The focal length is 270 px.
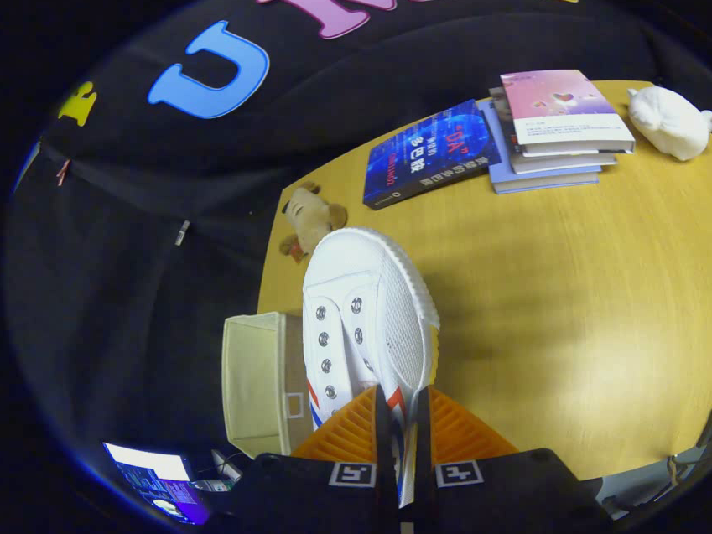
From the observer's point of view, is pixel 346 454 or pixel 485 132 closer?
pixel 346 454

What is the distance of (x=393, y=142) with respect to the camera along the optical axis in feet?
1.67

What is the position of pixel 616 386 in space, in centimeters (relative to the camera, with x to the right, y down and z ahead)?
(28.4, 15.5, 17.2)

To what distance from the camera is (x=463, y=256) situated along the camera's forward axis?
37.2cm

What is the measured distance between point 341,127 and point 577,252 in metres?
0.64

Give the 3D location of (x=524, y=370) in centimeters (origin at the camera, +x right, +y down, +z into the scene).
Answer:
(19.7, 14.4, 26.2)

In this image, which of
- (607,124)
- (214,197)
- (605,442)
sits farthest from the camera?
(214,197)

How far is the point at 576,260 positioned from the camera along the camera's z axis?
0.26m

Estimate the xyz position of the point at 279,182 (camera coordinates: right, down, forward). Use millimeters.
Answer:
(-280, -341, 912)

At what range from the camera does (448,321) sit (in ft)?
1.16

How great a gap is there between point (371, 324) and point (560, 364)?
259 mm

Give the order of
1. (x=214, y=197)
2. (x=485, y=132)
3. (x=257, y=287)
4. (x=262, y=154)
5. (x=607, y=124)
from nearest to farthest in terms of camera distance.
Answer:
(x=607, y=124) < (x=485, y=132) < (x=262, y=154) < (x=214, y=197) < (x=257, y=287)

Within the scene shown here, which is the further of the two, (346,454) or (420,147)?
(420,147)

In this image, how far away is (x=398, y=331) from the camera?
0.14 m

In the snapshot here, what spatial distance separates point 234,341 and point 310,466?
0.44 meters

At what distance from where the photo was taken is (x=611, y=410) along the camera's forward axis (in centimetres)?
16.3

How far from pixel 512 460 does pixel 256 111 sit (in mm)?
801

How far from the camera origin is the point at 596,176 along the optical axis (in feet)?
0.83

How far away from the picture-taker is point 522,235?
1.054ft

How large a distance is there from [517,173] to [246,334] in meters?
0.53

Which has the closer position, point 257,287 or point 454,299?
point 454,299

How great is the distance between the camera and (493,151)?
1.073ft

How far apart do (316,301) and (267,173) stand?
0.83 meters
